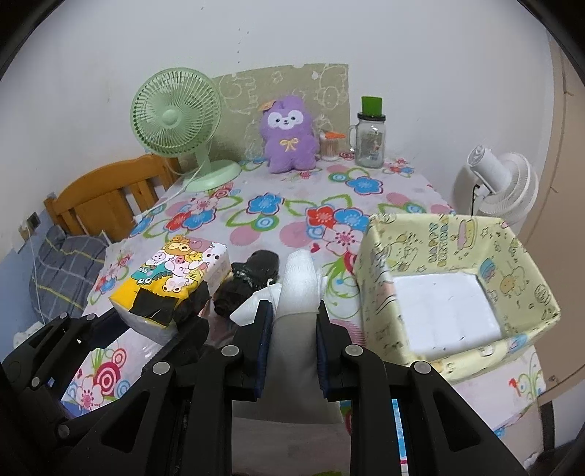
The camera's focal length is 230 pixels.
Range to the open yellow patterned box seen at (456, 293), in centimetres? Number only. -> 22.8
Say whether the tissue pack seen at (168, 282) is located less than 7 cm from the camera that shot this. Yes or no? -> No.
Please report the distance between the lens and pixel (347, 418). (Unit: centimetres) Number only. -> 15.9
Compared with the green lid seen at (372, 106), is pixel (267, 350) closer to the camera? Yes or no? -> Yes.
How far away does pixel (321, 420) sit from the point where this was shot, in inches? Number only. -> 3.0
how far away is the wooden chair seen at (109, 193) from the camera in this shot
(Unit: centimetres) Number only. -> 67.2
